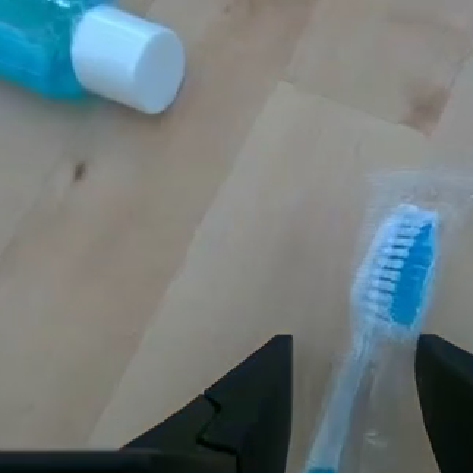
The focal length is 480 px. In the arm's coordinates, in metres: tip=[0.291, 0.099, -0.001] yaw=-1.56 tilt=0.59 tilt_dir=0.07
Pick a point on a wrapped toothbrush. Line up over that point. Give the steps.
Wrapped toothbrush: at (385, 317)
Spot straight below the gripper: (351, 352)
Error right in the picture ~ 0.007 m
Error up in the picture ~ 0.008 m
Picture right, in the arm's axes = (cos(yaw), sin(yaw)) = (cos(-1.56), sin(-1.56)) = (0.011, -1.000)
Picture up, in the arm's axes = (-sin(yaw), cos(yaw)) = (1.000, 0.011)
Move = error right * picture right + error up * picture up = 0.007 * (0.011, -1.000) + 0.008 * (1.000, 0.011) = (0.008, -0.007) m
New position = tip + move = (0.291, 0.099) + (0.008, -0.007) = (0.299, 0.092) m
Distance to move = sqrt(0.008**2 + (-0.007)**2) = 0.011 m
Lined up before the move (within 0.02 m)? 0.011 < 0.02, so yes
